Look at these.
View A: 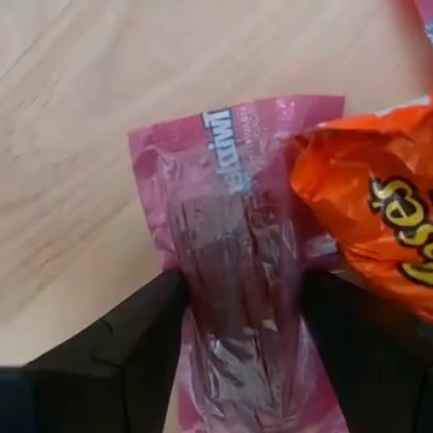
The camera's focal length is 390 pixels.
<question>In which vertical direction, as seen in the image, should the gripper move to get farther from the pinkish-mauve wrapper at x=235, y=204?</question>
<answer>Down.</answer>
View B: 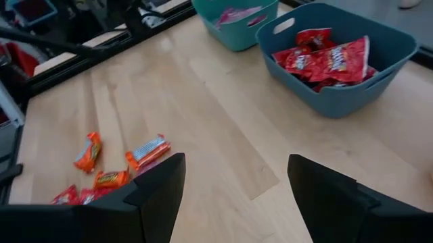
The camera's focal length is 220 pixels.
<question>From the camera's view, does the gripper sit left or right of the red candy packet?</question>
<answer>Right.</answer>
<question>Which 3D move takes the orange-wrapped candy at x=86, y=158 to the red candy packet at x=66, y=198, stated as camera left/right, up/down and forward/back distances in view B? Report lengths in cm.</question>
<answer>Left 1.2 cm, down 6.0 cm and back 3.3 cm.</answer>
